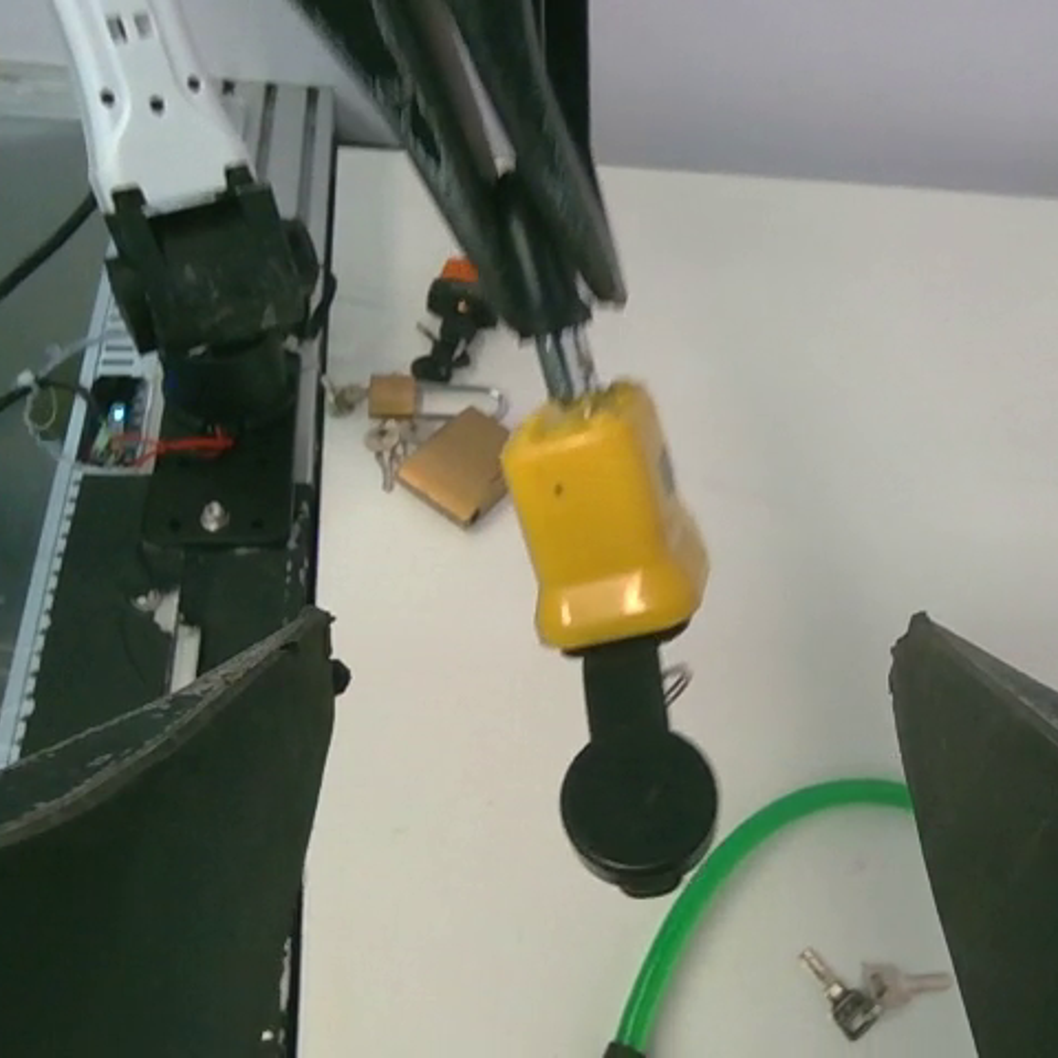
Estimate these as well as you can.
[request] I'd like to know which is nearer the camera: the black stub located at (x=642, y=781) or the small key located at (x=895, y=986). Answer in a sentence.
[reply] Depth-wise, of the black stub located at (x=642, y=781) and the small key located at (x=895, y=986), the nearer is the black stub.
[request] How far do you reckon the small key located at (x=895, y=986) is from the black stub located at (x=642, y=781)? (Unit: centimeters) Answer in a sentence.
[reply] The straight-line distance between the small key located at (x=895, y=986) and the black stub located at (x=642, y=781) is 36.1cm.
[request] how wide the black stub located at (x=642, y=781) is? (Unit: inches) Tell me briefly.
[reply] The black stub located at (x=642, y=781) is approximately 0.8in in width.
